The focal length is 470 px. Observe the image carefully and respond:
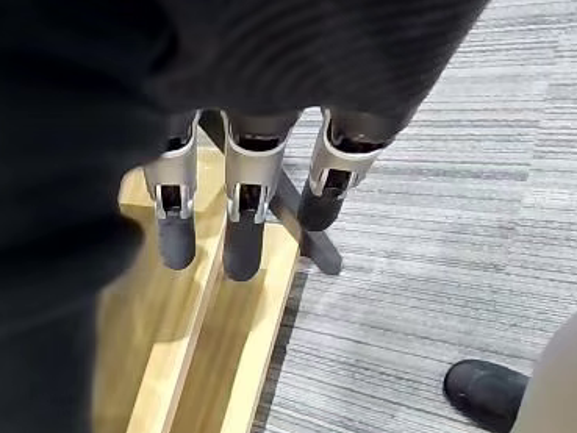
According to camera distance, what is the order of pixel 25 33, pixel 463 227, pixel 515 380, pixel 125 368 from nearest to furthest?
pixel 25 33, pixel 125 368, pixel 515 380, pixel 463 227

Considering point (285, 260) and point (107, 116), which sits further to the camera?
point (285, 260)

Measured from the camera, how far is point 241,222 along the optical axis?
156 mm

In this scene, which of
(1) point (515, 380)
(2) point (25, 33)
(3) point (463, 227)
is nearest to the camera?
(2) point (25, 33)

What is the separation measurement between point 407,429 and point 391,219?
0.809ft

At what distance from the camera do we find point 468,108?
25.00 inches

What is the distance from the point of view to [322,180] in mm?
144

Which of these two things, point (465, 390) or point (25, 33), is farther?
point (465, 390)

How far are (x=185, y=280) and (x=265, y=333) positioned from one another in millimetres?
175

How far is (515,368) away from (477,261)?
0.391 feet

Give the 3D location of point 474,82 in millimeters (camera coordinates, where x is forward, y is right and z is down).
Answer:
(647, 219, -157)

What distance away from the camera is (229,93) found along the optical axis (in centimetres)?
7.2

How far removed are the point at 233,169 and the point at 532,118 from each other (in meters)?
0.563

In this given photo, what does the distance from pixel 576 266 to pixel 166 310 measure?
1.405 feet

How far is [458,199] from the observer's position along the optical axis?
23.51 inches

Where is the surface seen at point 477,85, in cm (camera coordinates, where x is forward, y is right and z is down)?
(64.3, 22.1, -15.2)

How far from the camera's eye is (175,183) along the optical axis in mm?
130

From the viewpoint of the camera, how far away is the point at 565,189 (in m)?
0.569

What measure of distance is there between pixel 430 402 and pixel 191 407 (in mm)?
261

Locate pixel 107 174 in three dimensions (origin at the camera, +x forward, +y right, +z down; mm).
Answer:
(50, -20, -5)

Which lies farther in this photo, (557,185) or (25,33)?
(557,185)

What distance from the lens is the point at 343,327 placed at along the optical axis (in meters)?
0.578

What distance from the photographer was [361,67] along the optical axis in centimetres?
7.1
